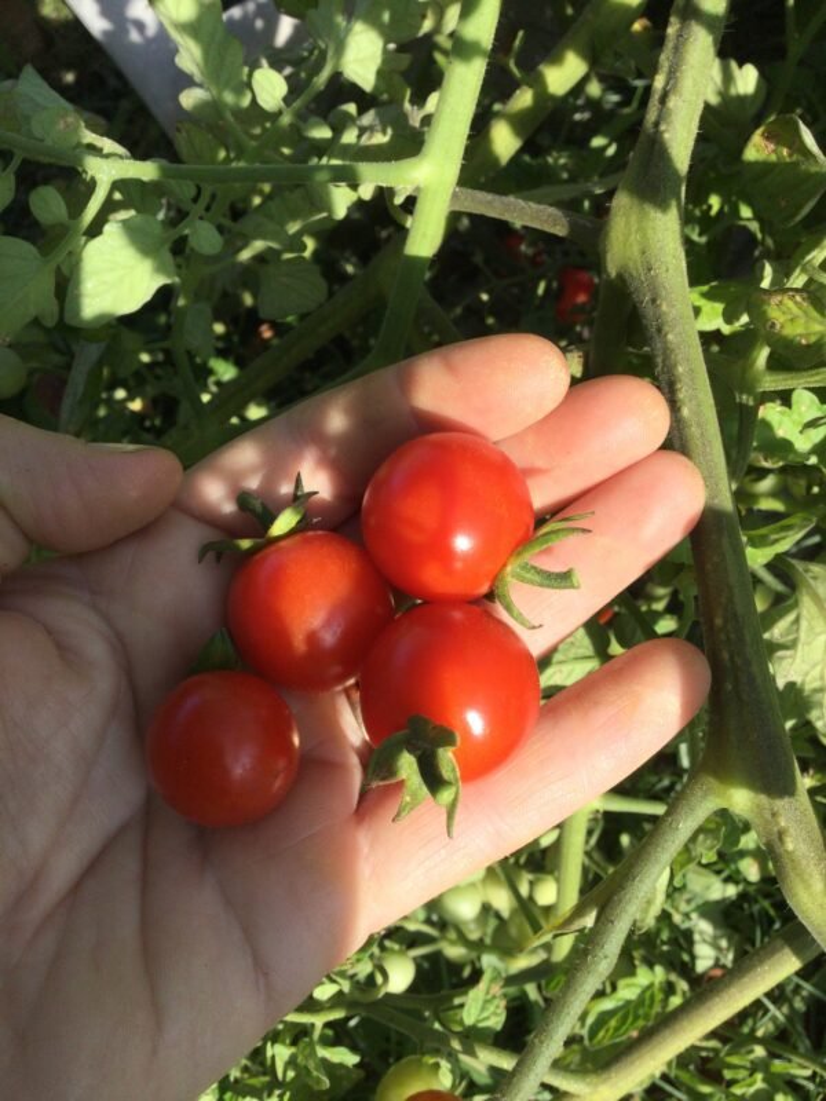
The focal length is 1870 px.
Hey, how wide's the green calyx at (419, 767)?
0.7 in
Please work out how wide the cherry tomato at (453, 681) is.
1.1 in
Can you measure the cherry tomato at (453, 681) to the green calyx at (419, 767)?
0.7 in
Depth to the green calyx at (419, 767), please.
12.0 in
